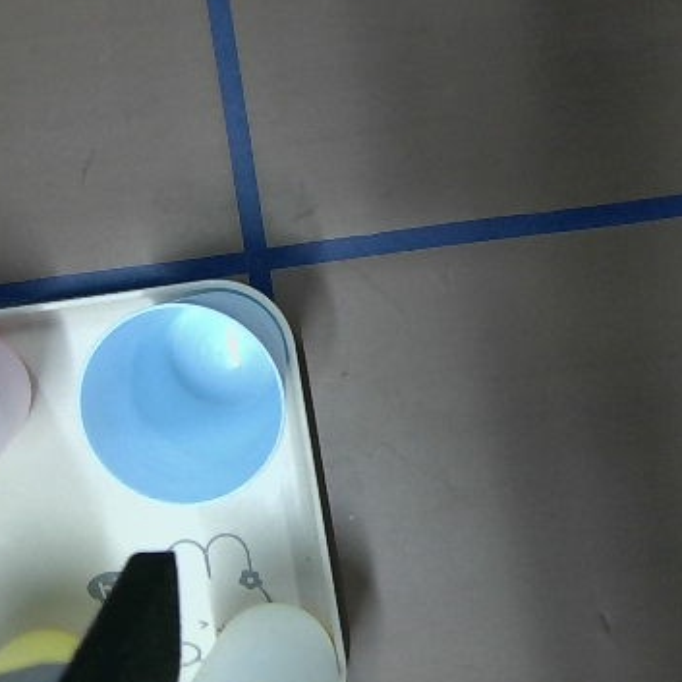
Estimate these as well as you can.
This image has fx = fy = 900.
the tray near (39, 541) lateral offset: Left 0.178 m
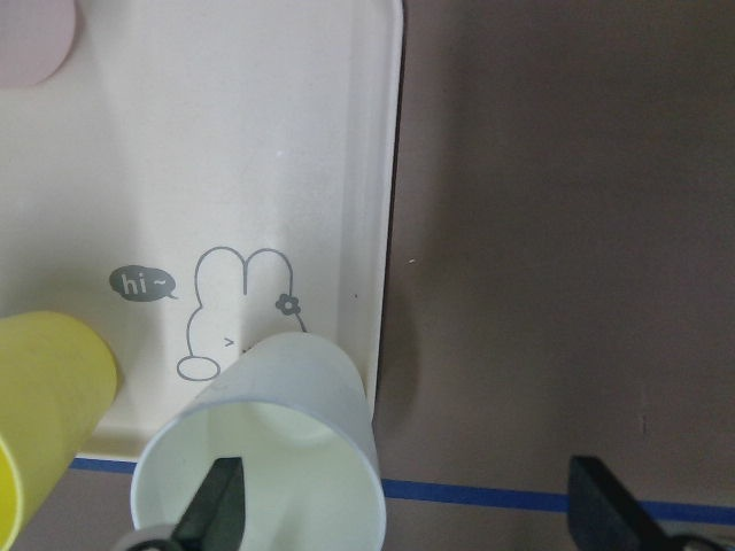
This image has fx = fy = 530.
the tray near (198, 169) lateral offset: Left 0.083 m
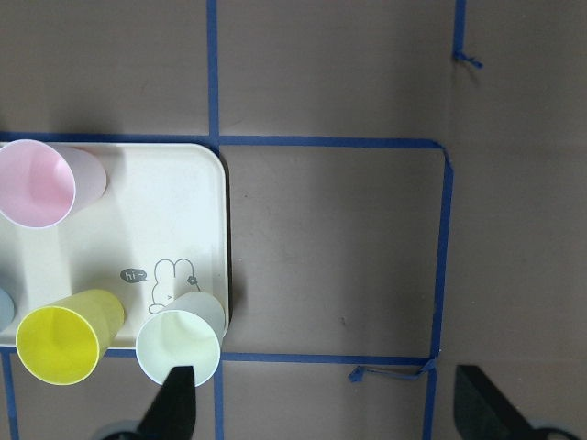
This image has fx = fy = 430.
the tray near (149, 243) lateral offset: Left 0.169 m
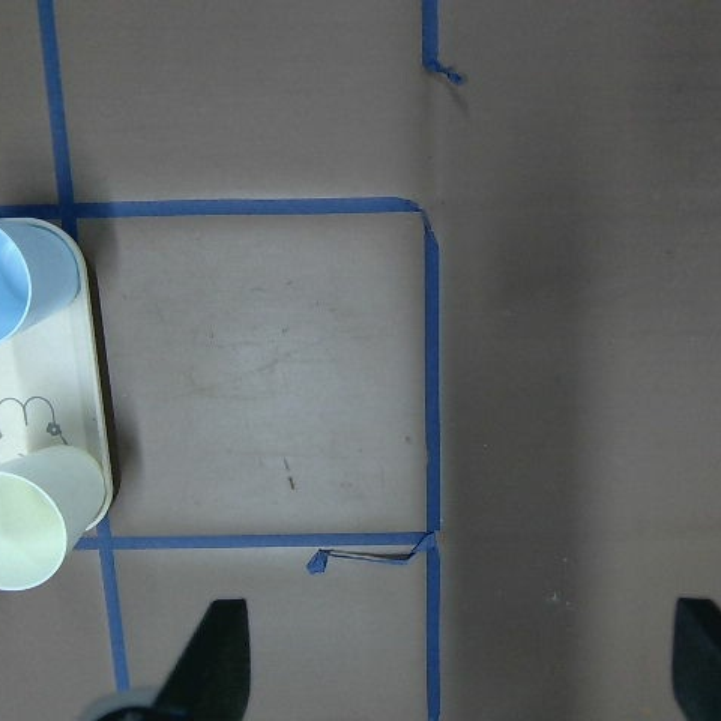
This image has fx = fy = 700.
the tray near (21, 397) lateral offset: Left 0.288 m
